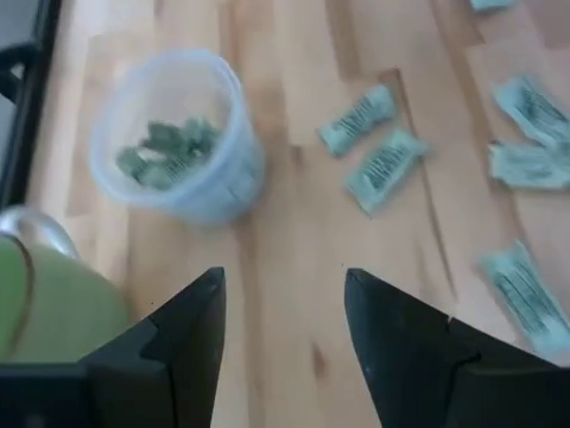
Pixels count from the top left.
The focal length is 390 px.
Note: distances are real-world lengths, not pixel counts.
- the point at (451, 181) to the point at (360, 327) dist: 184 mm.
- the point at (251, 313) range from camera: 258 mm.
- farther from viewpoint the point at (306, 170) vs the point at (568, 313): The point at (306, 170).
